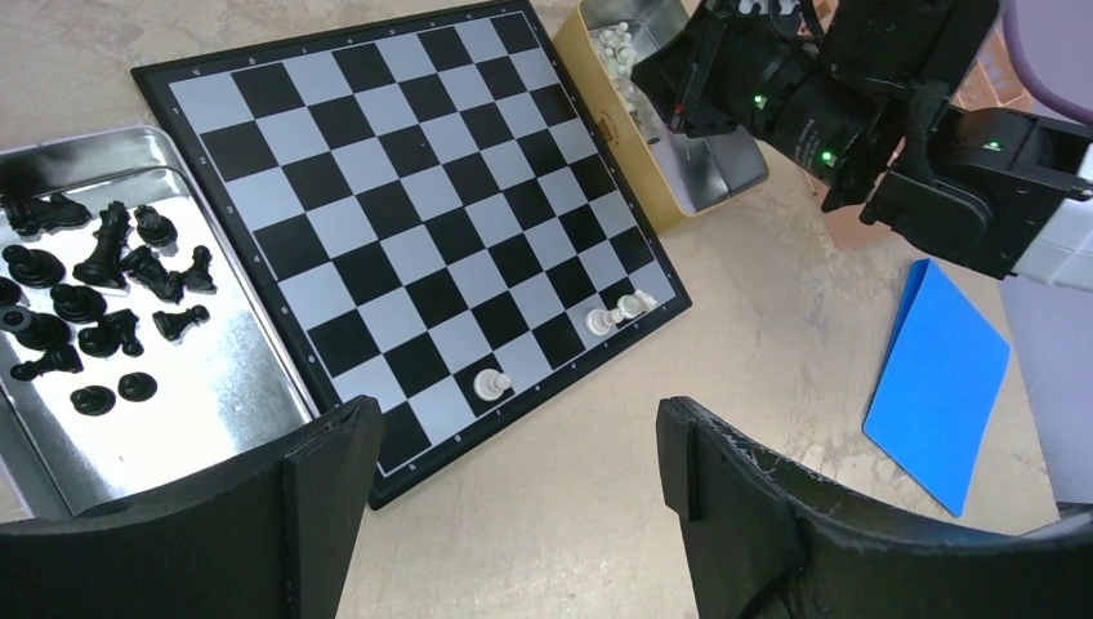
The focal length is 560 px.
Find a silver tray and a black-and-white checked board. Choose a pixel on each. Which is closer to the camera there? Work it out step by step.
Silver tray: at (230, 402), depth: about 30.4 cm
Black-and-white checked board: at (419, 194), depth: about 36.3 cm
Comparison: 30.4 < 36.3
Closer to the camera: silver tray
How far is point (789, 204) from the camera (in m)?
0.551
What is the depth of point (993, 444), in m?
0.620
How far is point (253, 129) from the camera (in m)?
0.326
